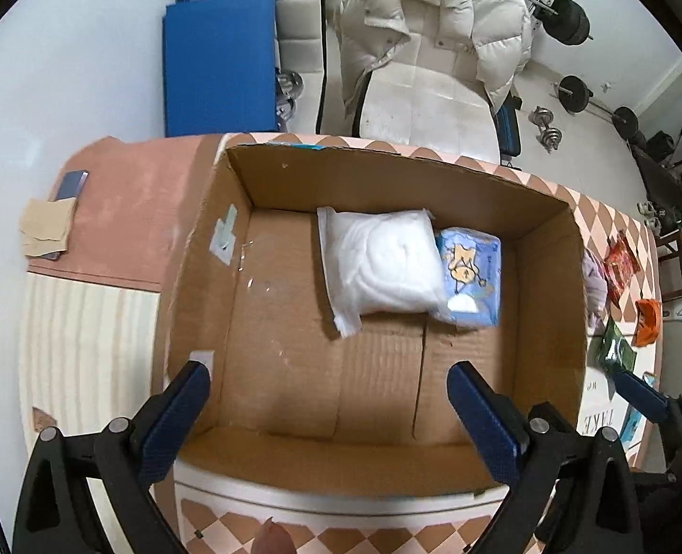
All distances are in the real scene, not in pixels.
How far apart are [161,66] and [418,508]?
1071 mm

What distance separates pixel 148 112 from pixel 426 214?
74.8 centimetres

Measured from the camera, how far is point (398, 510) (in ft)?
0.868

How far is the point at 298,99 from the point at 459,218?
0.687m

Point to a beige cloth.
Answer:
(47, 233)

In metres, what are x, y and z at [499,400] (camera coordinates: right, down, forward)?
(0.054, 0.041, 0.082)

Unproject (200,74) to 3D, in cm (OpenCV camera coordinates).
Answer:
(-36.4, -53.8, 56.5)

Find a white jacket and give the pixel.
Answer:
(457,18)

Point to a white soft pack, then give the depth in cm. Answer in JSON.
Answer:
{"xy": [380, 264], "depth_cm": 25.5}

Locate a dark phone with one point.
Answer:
(71, 186)

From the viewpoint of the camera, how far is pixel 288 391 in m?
0.285

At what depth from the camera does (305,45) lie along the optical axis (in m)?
0.674

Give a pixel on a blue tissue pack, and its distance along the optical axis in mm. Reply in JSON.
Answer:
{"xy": [470, 279], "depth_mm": 290}

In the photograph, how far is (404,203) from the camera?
0.933 ft

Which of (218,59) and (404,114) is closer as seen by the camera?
(218,59)

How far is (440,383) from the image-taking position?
29.1 centimetres

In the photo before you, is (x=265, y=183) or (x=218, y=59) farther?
(x=218, y=59)

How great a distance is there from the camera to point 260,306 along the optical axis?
0.989 feet

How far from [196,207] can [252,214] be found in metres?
0.082

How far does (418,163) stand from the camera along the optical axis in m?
0.224

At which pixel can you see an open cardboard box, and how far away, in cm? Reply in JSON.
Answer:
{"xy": [549, 269], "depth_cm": 26.1}

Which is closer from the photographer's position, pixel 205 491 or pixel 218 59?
pixel 205 491

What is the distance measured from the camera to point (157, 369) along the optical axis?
287 mm
